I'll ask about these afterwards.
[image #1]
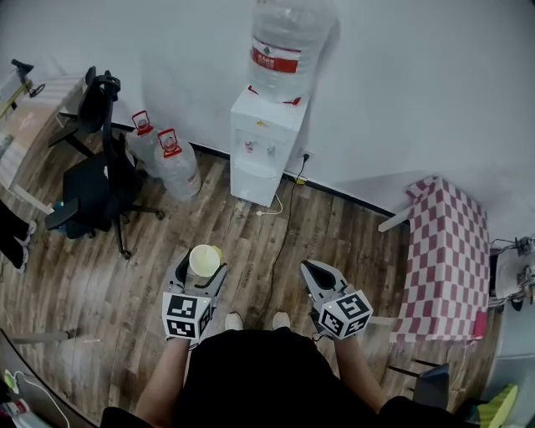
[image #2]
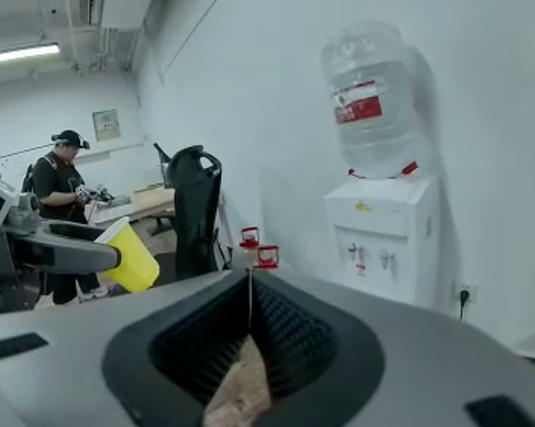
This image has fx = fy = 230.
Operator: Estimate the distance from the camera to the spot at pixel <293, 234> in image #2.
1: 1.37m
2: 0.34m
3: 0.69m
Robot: 1
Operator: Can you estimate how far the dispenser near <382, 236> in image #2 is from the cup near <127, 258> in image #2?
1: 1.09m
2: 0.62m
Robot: 2
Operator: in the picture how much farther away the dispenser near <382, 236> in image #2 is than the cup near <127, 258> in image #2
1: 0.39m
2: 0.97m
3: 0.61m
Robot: 1
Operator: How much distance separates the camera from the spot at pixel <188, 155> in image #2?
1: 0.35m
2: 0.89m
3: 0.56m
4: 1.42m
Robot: 2
